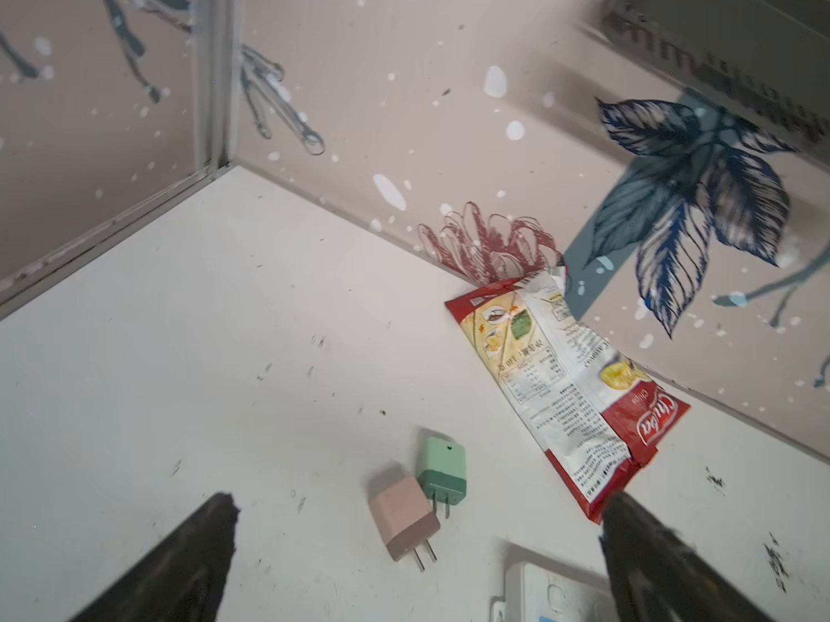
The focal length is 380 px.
How far past the fingertips, in the pointing direction, is the teal plug at 442,463? 181 millimeters
In this wrist-cam shot, is the teal plug at 442,463 right of the fingers? Yes
